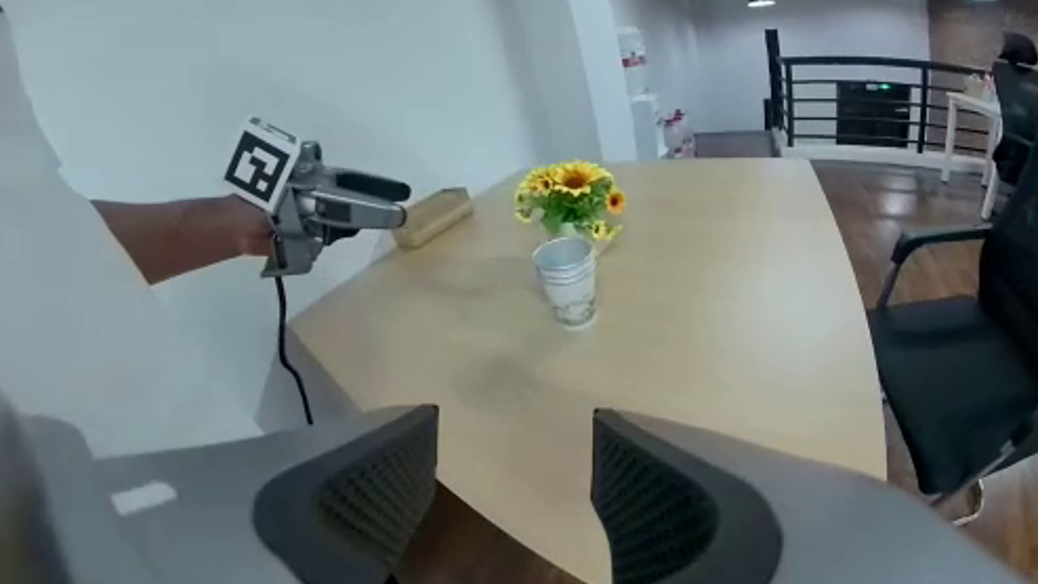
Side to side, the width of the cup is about 7 cm.
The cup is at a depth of 37 cm.
